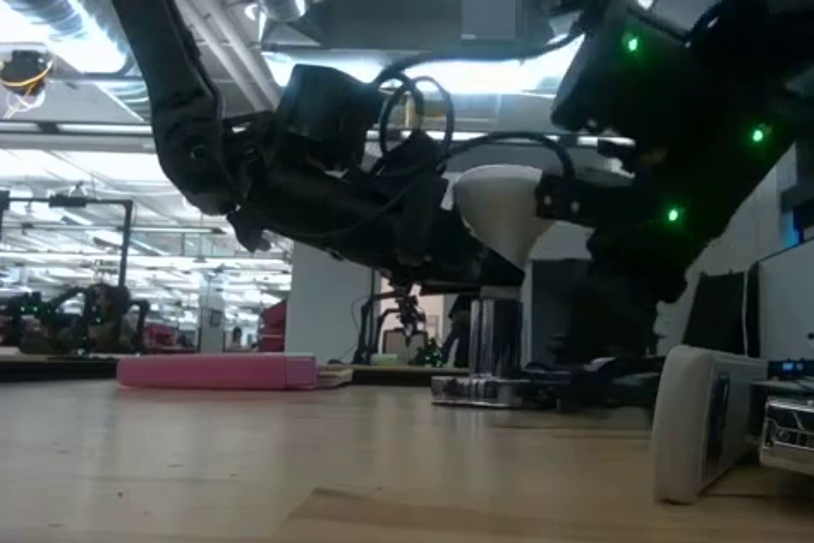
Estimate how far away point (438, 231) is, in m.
0.388
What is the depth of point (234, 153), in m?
0.397
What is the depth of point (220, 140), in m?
0.395
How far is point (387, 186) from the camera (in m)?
0.412
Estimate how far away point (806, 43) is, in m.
0.310
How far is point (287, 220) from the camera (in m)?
0.416
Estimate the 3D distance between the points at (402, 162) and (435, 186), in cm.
8.4
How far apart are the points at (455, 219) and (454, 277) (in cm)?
4.2
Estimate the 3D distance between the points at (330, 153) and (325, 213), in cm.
5.6
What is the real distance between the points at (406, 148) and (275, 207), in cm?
10.6
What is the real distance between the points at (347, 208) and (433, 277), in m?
0.082
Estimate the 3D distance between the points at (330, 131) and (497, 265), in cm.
16.0
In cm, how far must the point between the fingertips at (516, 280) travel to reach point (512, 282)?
2.2
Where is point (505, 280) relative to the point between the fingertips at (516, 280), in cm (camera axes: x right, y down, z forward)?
-1.1, 0.1, -2.3
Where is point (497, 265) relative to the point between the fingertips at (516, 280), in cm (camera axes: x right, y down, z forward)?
-1.8, -1.0, -2.5
